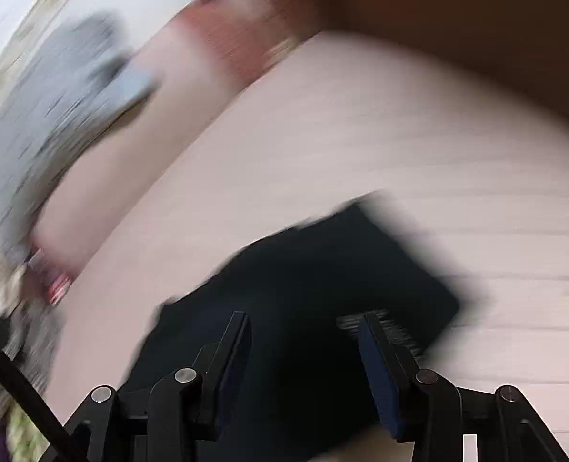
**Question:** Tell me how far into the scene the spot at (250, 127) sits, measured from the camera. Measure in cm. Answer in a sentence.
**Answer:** The camera's distance to the spot at (250, 127) comes out to 44.2 cm.

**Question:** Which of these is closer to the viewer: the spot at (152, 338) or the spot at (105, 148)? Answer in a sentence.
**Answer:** The spot at (152, 338) and the spot at (105, 148) differ in depth, and the closer of them is the spot at (152, 338).

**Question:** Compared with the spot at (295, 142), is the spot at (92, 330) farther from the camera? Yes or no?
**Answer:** yes

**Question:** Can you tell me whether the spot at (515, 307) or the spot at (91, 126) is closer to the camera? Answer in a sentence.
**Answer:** Of the spot at (515, 307) and the spot at (91, 126), nearest the camera position is the spot at (515, 307).

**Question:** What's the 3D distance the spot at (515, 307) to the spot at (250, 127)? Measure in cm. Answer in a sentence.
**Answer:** The straight-line distance between the spot at (515, 307) and the spot at (250, 127) is 42.1 cm.

